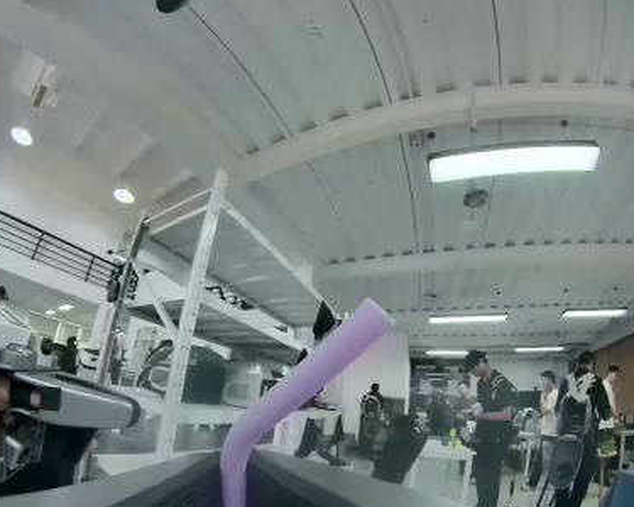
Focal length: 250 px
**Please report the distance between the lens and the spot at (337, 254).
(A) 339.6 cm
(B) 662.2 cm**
(A)

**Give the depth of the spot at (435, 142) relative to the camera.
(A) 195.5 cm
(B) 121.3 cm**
(A)

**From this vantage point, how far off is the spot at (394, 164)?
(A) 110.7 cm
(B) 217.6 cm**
(B)

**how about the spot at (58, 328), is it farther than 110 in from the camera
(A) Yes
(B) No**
(A)

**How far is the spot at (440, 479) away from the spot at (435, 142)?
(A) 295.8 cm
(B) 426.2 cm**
(B)

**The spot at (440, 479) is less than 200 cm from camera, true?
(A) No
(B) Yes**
(A)

